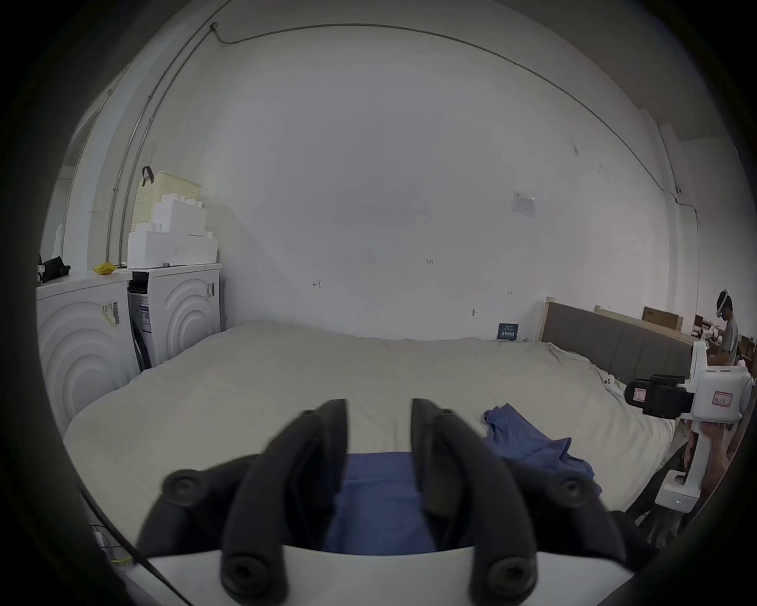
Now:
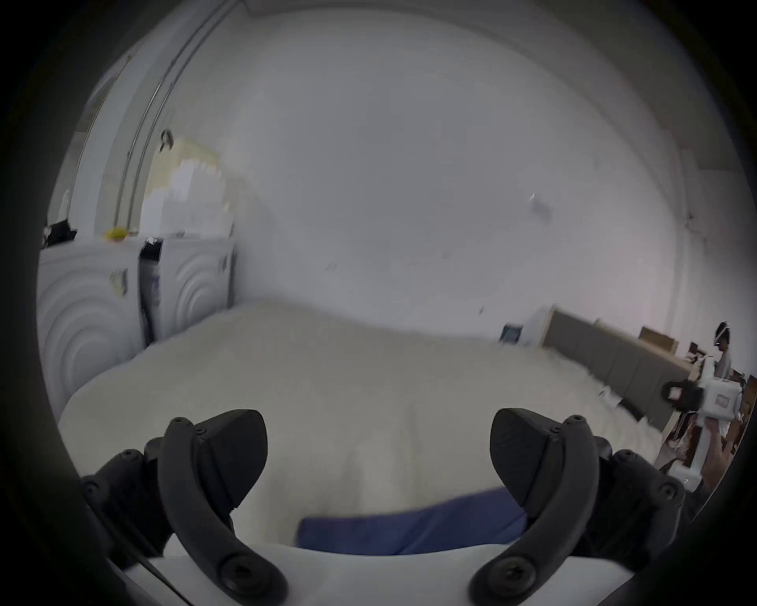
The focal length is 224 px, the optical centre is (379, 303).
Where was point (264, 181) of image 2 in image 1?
[245, 205]
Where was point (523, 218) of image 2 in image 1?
[506, 213]
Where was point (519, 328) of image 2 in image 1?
[515, 325]
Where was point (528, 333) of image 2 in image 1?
[525, 329]
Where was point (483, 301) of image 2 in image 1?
[474, 301]
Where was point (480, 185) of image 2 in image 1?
[457, 185]
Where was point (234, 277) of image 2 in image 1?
[225, 301]
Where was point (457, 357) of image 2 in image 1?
[449, 362]
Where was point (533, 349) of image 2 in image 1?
[531, 345]
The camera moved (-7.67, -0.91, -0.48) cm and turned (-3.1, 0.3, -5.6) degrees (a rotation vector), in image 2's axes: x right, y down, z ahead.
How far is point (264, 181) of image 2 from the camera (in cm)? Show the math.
Same point in image 1: (245, 205)
Lens distortion: too large to triangulate
Estimated depth ≈ 112.4 cm
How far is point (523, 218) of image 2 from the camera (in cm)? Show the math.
Same point in image 1: (506, 213)
Lens distortion: too large to triangulate
Estimated depth ≈ 125.2 cm
